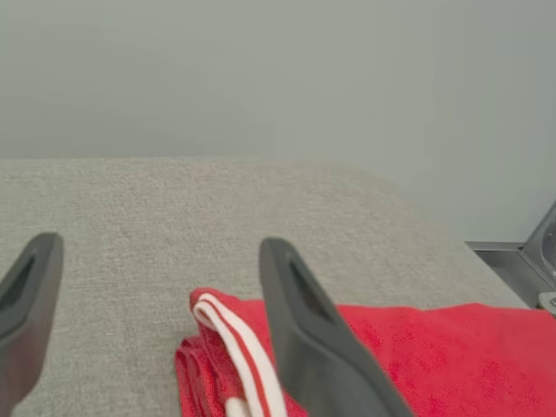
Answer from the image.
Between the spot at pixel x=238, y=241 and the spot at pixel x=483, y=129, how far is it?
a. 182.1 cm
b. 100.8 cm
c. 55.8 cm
c. 55.8 cm

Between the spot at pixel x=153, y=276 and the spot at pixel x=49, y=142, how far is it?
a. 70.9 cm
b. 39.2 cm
b. 39.2 cm

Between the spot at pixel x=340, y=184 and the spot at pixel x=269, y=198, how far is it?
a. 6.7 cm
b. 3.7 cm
a. 6.7 cm

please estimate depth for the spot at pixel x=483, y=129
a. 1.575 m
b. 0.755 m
b. 0.755 m

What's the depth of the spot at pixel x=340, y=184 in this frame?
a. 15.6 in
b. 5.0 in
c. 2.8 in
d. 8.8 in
a. 15.6 in

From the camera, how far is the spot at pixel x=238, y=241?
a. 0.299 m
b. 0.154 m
a. 0.299 m

